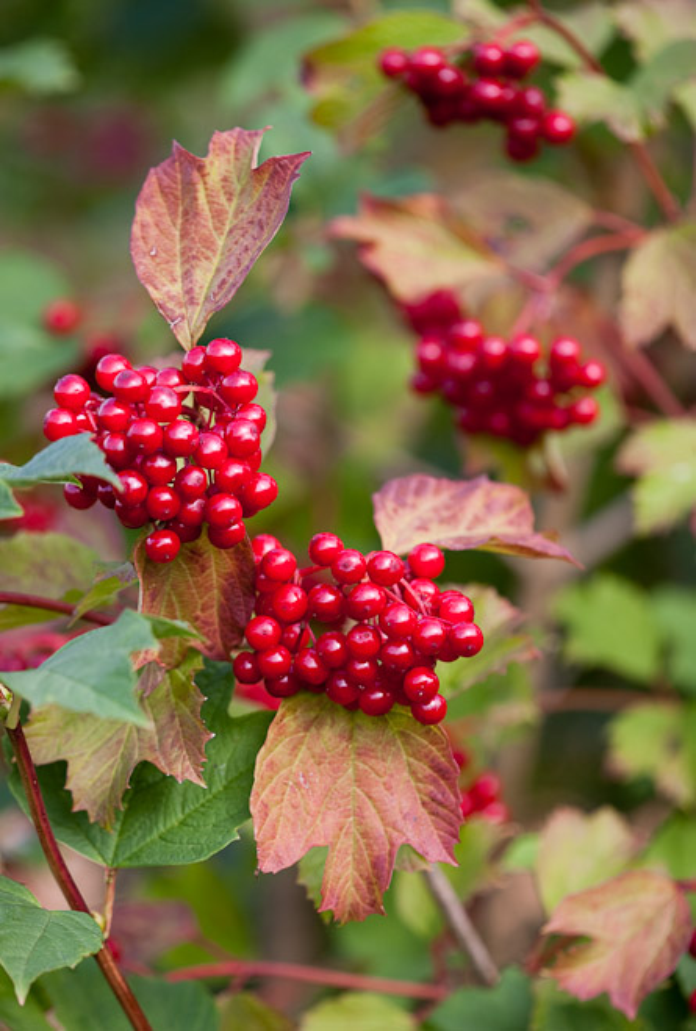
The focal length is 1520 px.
Does a 1.1 inches opening suffice to grasp the leaf with red veins near (x=352, y=797) across its width? Reply YES or NO.
NO
Find the distance between the brown twig near (x=313, y=978) and the drooping berry bunch near (x=355, y=628). Use inches.
Around 8.5 inches
What's the overall length of the drooping berry bunch near (x=355, y=628) in inches?
Around 2.6 inches
What's the distance from my viewpoint to the green leaf near (x=166, y=801) in inches?
Around 18.9 inches
